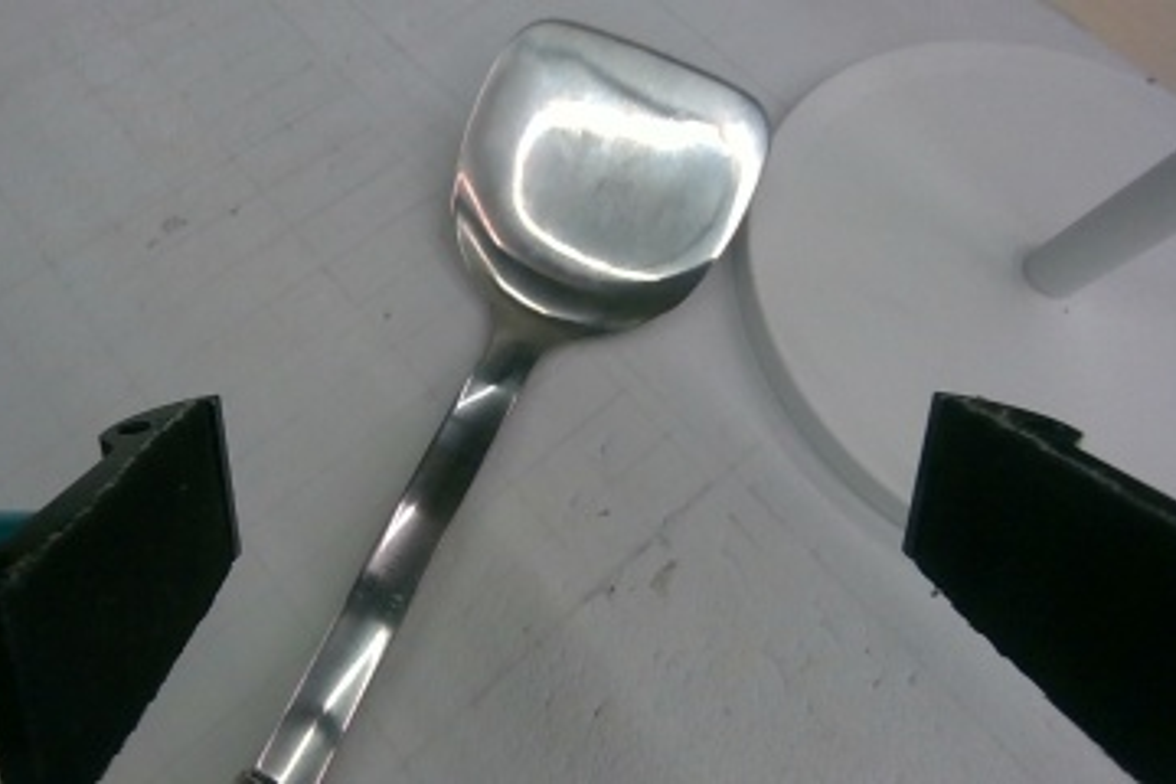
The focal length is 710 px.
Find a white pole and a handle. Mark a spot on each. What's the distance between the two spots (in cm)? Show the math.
White pole: at (1141, 217), depth ≈ 20.4 cm
Handle: at (318, 717), depth ≈ 19.1 cm
Offset across the image ≈ 27.2 cm
Depth offset = 20.4 − 19.1 = 1.3 cm
Straight-line distance = √(offset across the image² + depth offset²) = √(27.2² + 1.3²) = 27.2 cm
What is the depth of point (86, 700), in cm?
6.3
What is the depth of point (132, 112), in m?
0.262
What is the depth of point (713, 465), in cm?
22.0
